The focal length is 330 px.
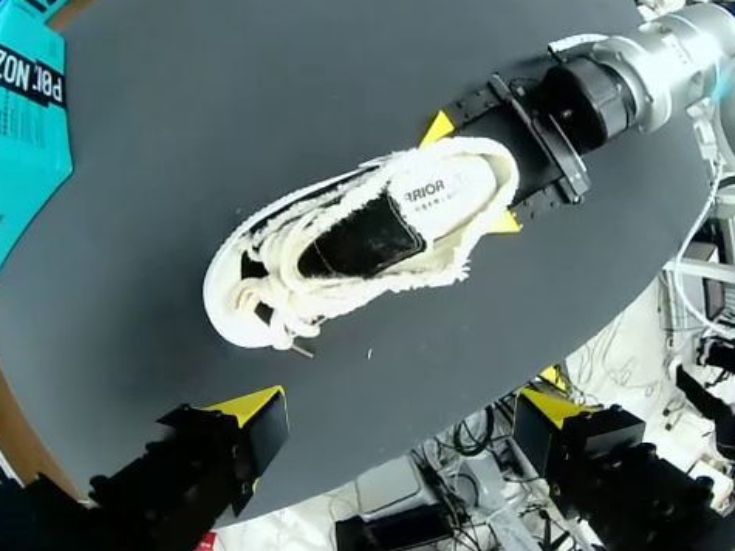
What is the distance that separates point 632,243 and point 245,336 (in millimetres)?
424

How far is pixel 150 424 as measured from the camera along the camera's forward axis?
0.273m

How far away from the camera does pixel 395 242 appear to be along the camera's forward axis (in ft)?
0.580

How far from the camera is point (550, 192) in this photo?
0.781ft

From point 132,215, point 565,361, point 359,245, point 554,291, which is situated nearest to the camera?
point 359,245

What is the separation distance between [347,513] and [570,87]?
1.609 meters

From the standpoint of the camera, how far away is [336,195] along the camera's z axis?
20.5cm

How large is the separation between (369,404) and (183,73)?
366 mm

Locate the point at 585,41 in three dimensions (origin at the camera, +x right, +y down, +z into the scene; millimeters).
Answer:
(195, -223, 194)

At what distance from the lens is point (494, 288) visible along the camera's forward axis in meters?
0.289

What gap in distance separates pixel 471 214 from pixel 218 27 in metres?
0.306

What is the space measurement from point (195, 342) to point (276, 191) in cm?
15.5

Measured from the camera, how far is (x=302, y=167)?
0.847 feet

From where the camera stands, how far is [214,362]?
0.894 feet

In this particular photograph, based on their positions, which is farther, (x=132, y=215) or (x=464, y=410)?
(x=464, y=410)

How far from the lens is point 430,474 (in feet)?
3.227

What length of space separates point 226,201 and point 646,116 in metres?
0.366

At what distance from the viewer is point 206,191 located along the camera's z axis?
0.252m

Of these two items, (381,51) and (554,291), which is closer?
(381,51)

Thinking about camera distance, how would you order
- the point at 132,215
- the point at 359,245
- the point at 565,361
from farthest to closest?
the point at 565,361 → the point at 132,215 → the point at 359,245

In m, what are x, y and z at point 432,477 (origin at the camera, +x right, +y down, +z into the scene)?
(0.212, 0.714, 0.979)

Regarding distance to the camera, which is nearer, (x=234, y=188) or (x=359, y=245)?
(x=359, y=245)

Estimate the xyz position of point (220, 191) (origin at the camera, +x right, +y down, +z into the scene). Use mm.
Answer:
(-127, -71, 254)
